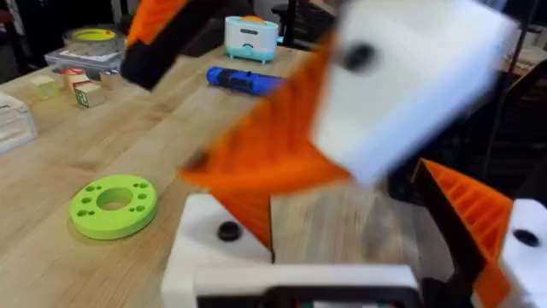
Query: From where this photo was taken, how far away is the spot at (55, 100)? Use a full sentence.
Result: The range from the camera to the spot at (55, 100) is 544 mm.
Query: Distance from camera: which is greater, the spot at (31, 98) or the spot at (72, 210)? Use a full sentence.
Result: Out of the spot at (31, 98) and the spot at (72, 210), the one further from the camera is the spot at (31, 98).
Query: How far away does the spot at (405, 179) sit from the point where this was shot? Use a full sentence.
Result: The depth at the spot at (405, 179) is 452 mm.
